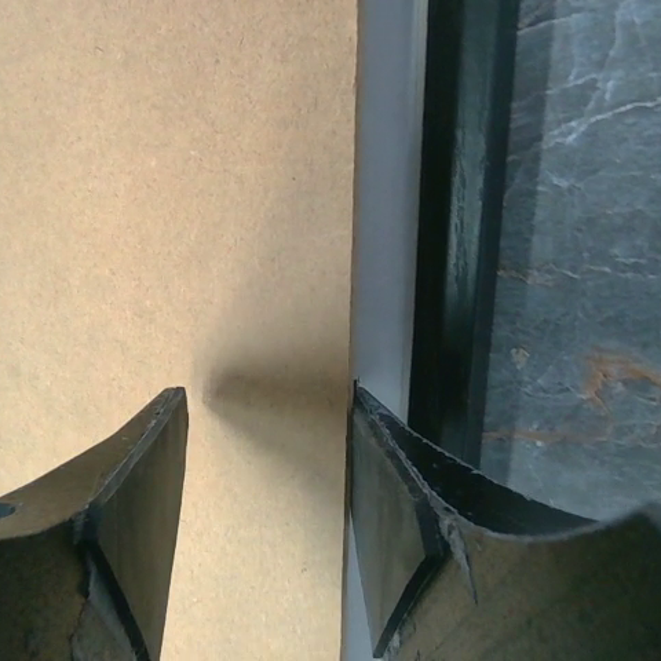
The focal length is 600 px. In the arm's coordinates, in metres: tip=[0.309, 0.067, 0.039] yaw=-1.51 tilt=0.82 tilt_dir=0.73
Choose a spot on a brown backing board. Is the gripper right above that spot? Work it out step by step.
Brown backing board: at (65, 164)
Going straight down, the gripper lands at: (279, 391)
Error right in the picture ≈ -0.086 m
Error up in the picture ≈ 0.057 m
Picture right, in the arm's axes = (cos(yaw), sin(yaw)) = (cos(-1.51), sin(-1.51)) = (0.061, -0.998)
Picture up, in the arm's axes = (-sin(yaw), cos(yaw)) = (0.998, 0.061)
Move = error right × picture right + error up × picture up = -0.086 × (0.061, -0.998) + 0.057 × (0.998, 0.061) = (0.052, 0.089) m
Goal = tip + move = (0.309, 0.067) + (0.052, 0.089) = (0.361, 0.156) m
Distance to move = √(0.052² + 0.089²) = 0.103 m
Lined up (within 0.02 m)? 0.103 ≥ 0.02, so no
